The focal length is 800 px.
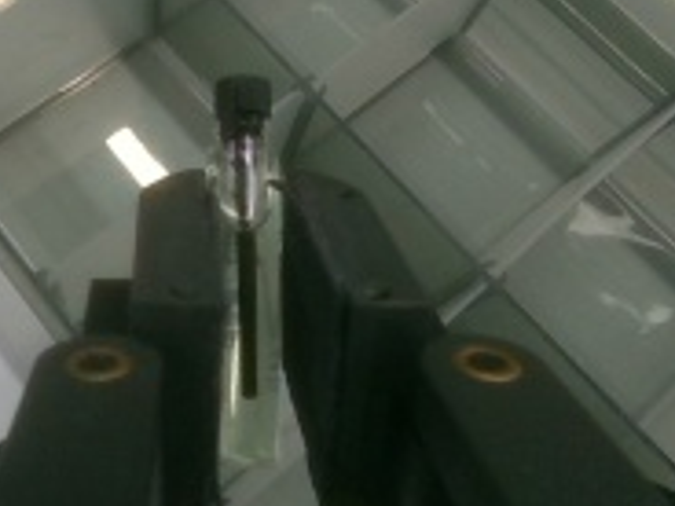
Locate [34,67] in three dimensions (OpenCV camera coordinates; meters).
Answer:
(-0.067, -0.041, 0.165)

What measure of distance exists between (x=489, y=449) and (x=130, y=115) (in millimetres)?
146

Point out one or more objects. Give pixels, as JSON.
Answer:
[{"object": "small glass vial", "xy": [240, 141]}]

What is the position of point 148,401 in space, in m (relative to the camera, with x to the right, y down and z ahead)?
(-0.015, 0.012, 0.064)

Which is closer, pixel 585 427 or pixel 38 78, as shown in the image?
pixel 585 427

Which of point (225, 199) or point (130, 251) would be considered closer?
point (225, 199)

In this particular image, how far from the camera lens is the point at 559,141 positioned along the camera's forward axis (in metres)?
0.21

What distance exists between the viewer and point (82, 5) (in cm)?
15.9

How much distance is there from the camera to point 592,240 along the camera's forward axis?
20.7 cm

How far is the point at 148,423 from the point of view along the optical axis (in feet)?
0.20

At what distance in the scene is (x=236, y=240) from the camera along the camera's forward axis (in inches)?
3.54

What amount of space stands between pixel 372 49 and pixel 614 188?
7.8 centimetres

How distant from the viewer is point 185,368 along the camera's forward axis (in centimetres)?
7.4

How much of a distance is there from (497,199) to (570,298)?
0.03m

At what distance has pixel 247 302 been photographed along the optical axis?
0.09 metres

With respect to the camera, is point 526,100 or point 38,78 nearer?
point 38,78

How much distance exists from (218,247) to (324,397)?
0.02 metres

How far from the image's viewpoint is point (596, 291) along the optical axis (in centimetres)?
20.3
